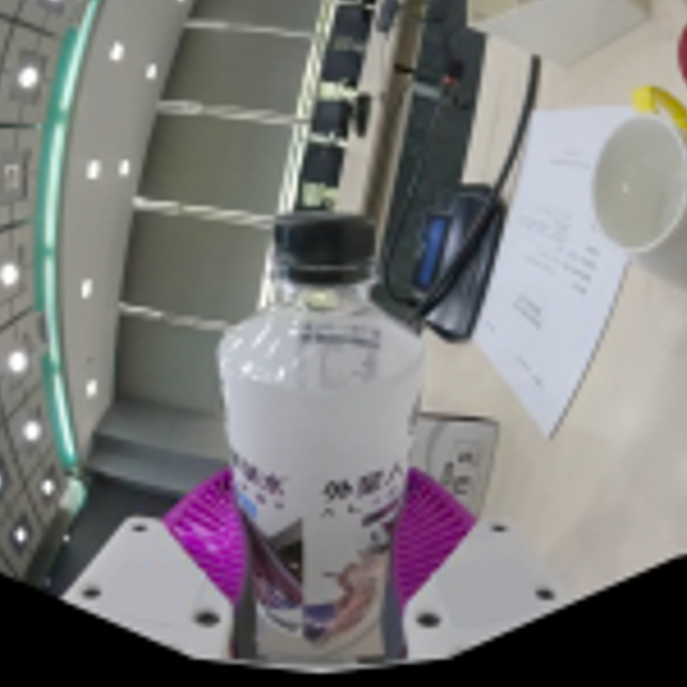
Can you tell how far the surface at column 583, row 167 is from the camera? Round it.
approximately 30 centimetres
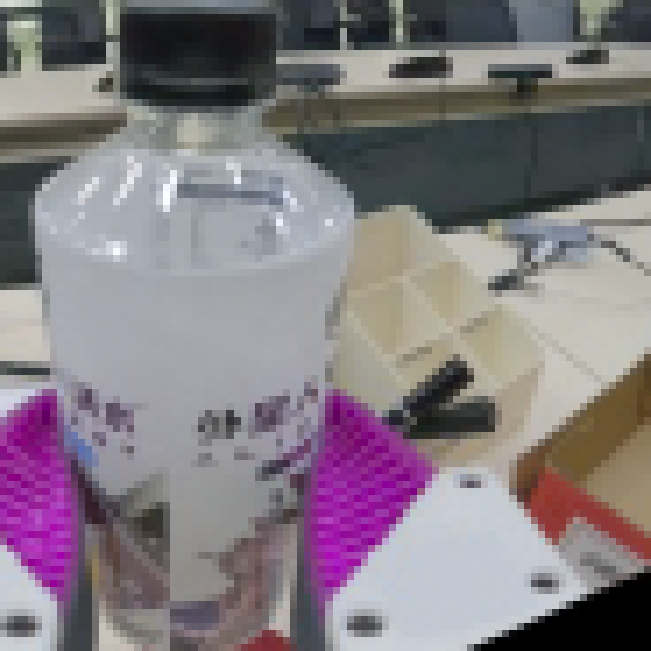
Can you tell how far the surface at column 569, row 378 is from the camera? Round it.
approximately 50 centimetres
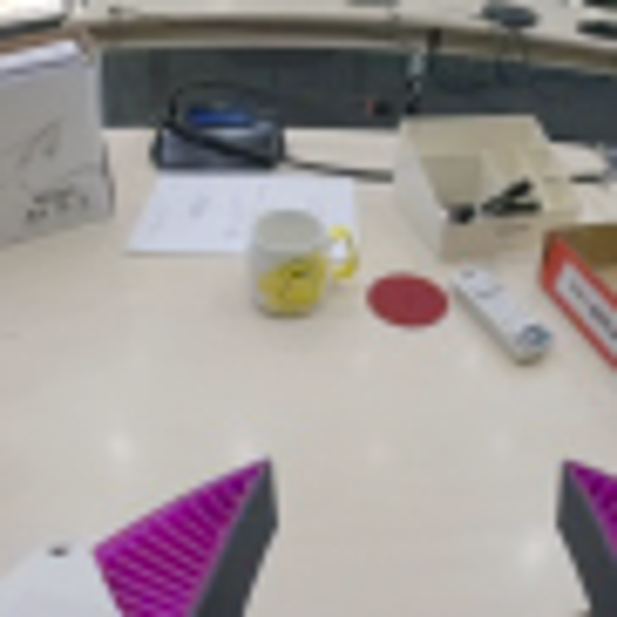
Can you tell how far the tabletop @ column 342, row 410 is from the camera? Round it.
approximately 55 centimetres
